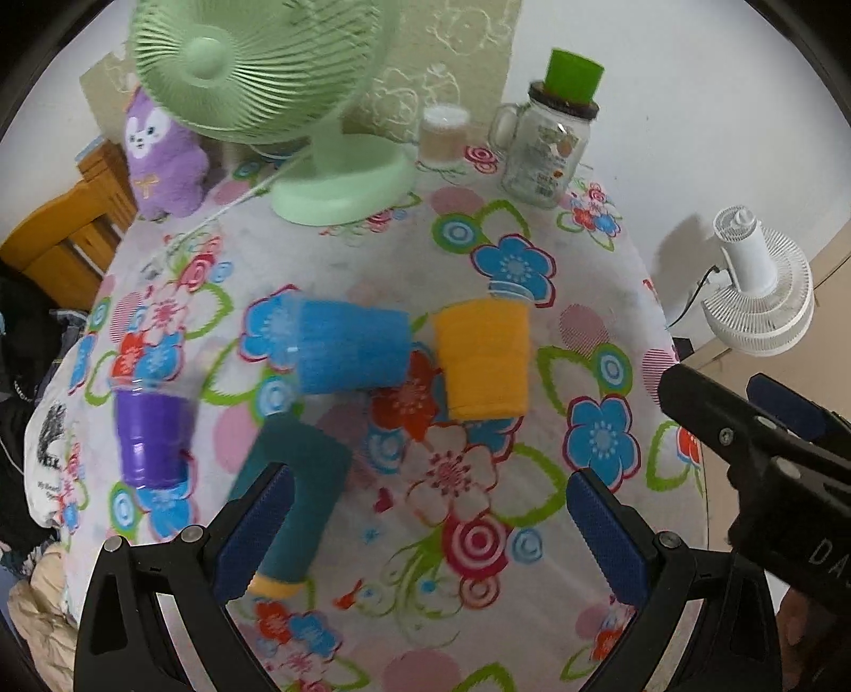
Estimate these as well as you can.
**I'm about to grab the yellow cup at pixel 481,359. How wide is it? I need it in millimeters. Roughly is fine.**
61 millimetres

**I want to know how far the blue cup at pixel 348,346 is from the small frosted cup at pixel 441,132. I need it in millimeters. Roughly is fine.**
278 millimetres

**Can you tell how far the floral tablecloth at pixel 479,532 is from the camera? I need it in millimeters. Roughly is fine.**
210 millimetres

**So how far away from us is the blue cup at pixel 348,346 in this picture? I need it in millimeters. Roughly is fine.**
194 millimetres

